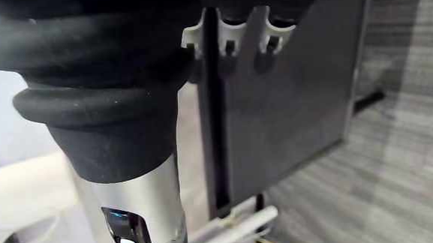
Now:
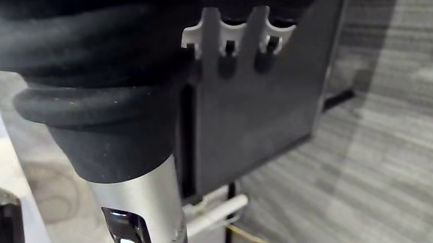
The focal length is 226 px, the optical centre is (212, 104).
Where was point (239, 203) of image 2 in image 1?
[269, 215]
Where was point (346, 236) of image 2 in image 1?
out of view
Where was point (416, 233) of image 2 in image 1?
out of view
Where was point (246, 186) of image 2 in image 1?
[275, 197]
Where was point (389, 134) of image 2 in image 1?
[428, 134]
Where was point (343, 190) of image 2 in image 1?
[382, 197]
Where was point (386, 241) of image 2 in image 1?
out of view
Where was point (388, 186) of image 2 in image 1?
[431, 190]
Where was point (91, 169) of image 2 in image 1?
on the gripper
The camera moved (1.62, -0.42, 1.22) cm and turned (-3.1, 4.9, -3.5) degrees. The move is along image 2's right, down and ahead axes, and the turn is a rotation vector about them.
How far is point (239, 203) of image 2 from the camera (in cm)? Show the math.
Match in image 1: (269, 215)
Lens distortion: small
With the camera's turn undone = (269, 215) rotated by (3.1, -4.9, 3.5) degrees = (242, 201)
Parallax in x = 242 - 239 = 3 px, too small to triangulate
Depth by eye ~ 114.7 cm
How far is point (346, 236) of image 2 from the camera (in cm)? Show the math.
Match in image 1: out of view, so can't triangulate
Depth by eye ~ 78.3 cm
